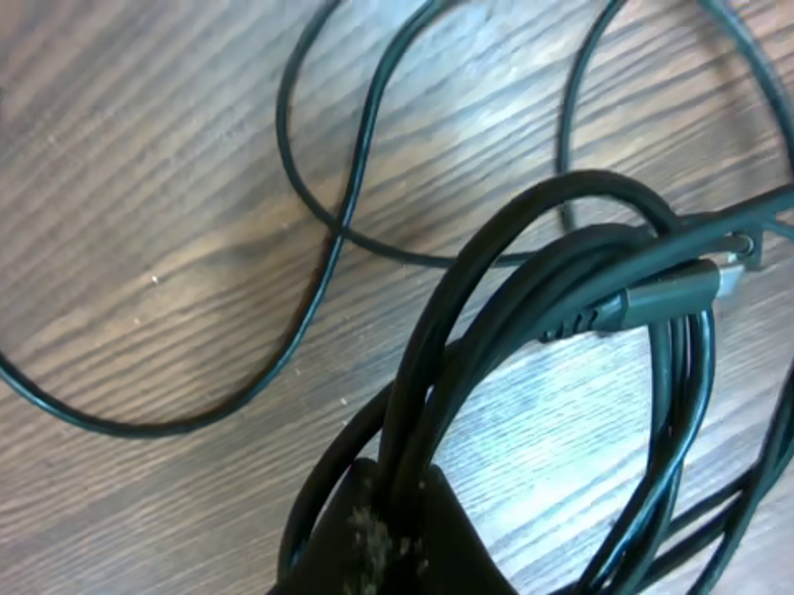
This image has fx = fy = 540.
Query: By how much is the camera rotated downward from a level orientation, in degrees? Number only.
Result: 72
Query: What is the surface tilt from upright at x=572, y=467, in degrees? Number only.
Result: 90
